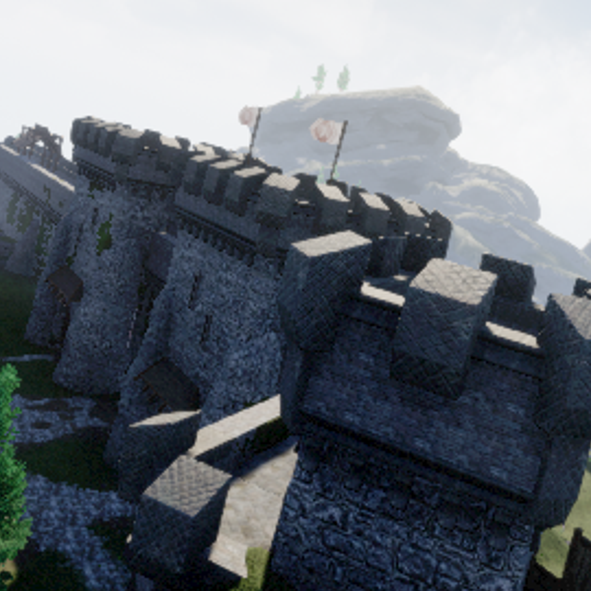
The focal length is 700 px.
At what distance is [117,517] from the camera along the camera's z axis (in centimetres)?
3615

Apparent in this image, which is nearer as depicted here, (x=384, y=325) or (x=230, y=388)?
(x=384, y=325)

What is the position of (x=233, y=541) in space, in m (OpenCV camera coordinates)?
(-1.21, 5.40, 16.91)

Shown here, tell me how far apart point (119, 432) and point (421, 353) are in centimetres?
3109

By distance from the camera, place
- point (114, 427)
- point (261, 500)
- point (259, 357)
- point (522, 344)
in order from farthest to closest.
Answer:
1. point (114, 427)
2. point (259, 357)
3. point (261, 500)
4. point (522, 344)

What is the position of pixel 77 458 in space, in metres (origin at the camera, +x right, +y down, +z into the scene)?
(-11.15, 8.43, 41.31)

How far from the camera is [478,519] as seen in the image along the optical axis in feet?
44.3

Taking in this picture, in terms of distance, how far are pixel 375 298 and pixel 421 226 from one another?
22.4 m

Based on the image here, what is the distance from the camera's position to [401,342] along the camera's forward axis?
1287 cm

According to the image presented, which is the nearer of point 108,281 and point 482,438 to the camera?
point 482,438

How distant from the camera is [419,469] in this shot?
1354 centimetres

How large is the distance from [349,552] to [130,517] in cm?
2395

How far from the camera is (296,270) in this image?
14026 mm

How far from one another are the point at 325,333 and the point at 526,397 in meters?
4.02

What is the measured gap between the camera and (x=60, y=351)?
183ft

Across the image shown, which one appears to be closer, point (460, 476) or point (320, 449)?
point (460, 476)

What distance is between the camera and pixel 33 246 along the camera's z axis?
7564 centimetres

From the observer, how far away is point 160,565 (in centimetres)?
1607

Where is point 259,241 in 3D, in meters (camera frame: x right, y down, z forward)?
(-1.39, -2.47, 31.71)

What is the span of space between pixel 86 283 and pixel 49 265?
663cm

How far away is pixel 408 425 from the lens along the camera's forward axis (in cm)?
1350

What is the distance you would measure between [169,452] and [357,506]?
20.1 feet

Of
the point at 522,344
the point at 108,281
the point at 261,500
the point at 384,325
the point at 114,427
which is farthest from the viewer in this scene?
the point at 108,281
